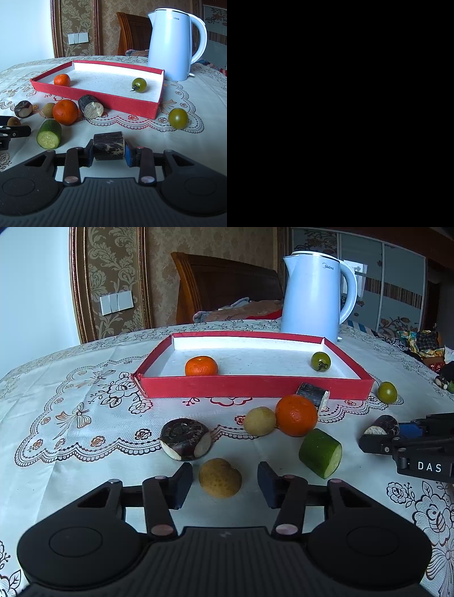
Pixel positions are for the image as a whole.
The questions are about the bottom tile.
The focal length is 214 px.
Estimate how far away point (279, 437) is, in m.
0.202
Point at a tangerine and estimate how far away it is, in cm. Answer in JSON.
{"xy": [201, 366], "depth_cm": 26.8}
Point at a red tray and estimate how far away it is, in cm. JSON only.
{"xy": [256, 389], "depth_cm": 25.1}
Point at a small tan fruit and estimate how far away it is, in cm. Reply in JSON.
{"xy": [220, 477], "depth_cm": 14.1}
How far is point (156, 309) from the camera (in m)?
1.054
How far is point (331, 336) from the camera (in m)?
0.437
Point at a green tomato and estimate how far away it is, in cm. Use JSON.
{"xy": [321, 361], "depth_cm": 30.7}
